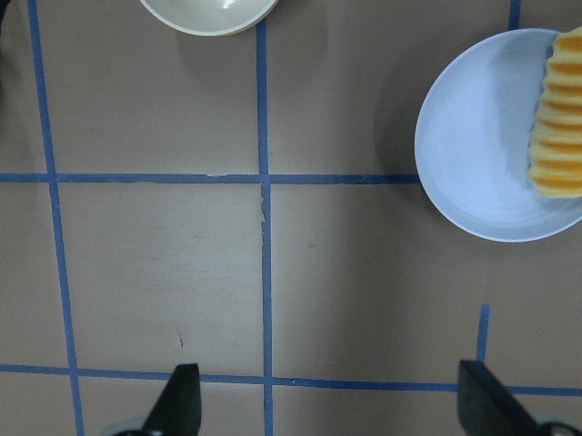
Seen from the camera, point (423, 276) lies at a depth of 462 mm.
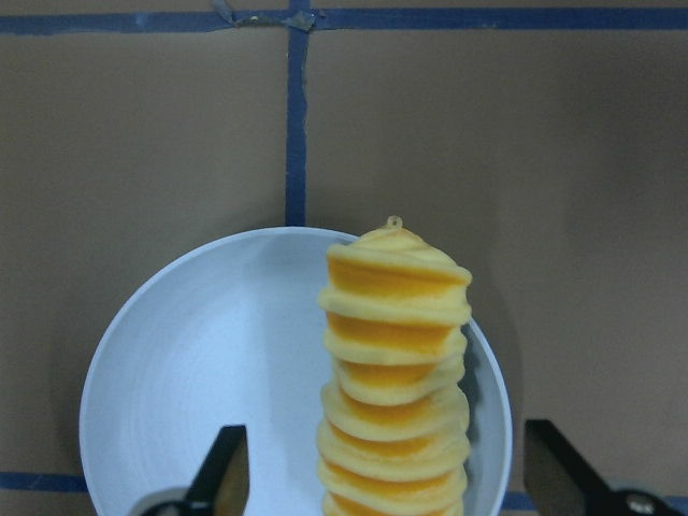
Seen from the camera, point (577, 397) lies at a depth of 250 mm.
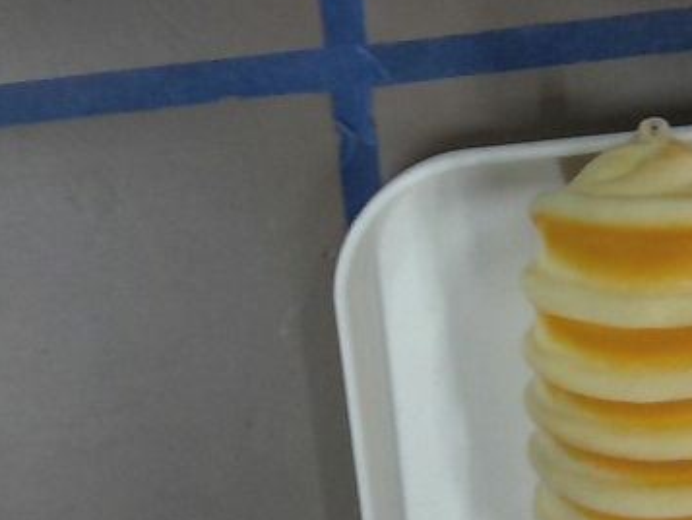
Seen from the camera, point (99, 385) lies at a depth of 240 mm.
